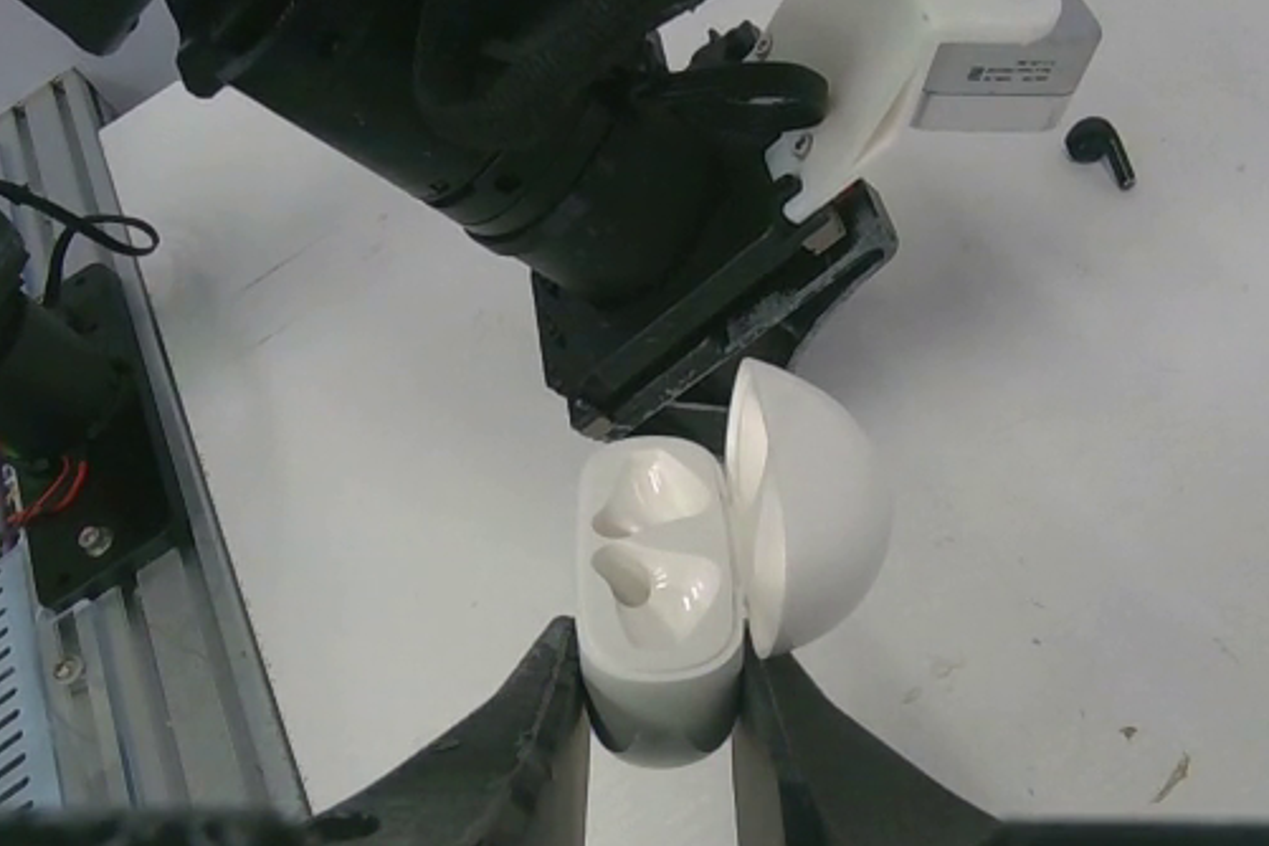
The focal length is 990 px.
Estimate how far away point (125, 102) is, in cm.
65.3
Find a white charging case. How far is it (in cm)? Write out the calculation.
Location: (697, 548)
Edges: (583, 673), (842, 409)
Span in pixels = √((842 - 583)² + (673 - 409)²) = 370 px
True span ≈ 4.6 cm
Distance from the camera = focal length × true span / span in pixels = 990 × 4.6 / 370 = 12.3 cm
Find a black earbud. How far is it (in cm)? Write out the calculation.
Location: (1090, 143)
Edges: (1073, 130), (1131, 165)
Span in pixels = √((1131 - 1073)² + (165 - 130)²) = 68 px
True span ≈ 2.6 cm
Distance from the camera = focal length × true span / span in pixels = 990 × 2.6 / 68 = 37.9 cm
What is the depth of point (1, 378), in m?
0.401
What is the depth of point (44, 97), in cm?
62.6
